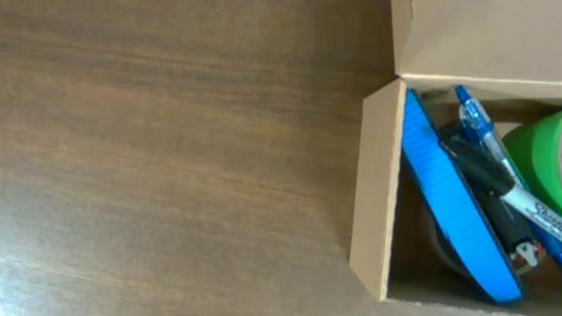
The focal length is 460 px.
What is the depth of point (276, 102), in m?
0.372
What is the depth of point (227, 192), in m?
0.381
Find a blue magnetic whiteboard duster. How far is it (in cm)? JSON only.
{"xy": [457, 214], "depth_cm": 28.5}
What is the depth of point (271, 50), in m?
0.369
